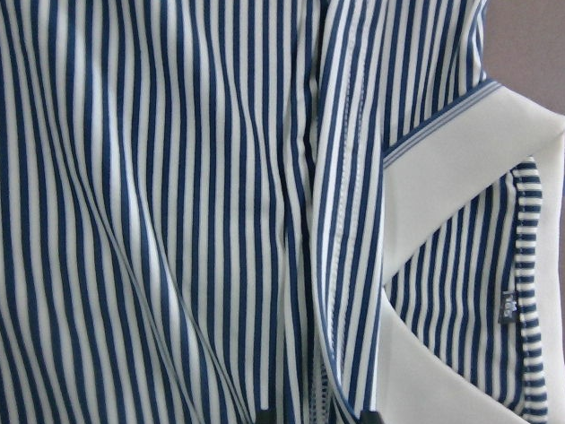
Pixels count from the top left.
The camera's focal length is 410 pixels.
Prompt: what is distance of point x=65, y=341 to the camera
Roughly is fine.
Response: approximately 15 centimetres

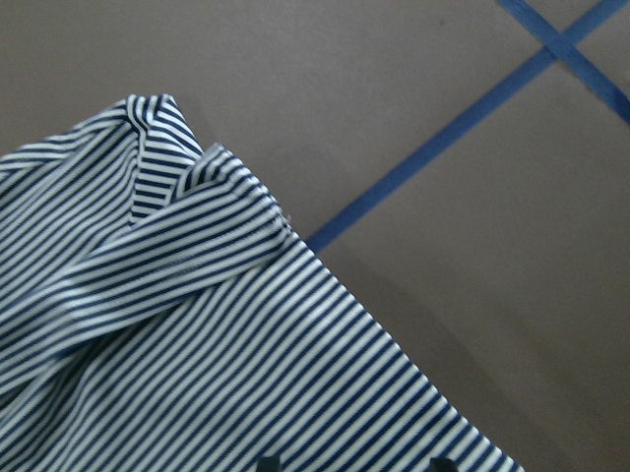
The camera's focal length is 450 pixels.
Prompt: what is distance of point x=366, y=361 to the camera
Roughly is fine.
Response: approximately 22 centimetres

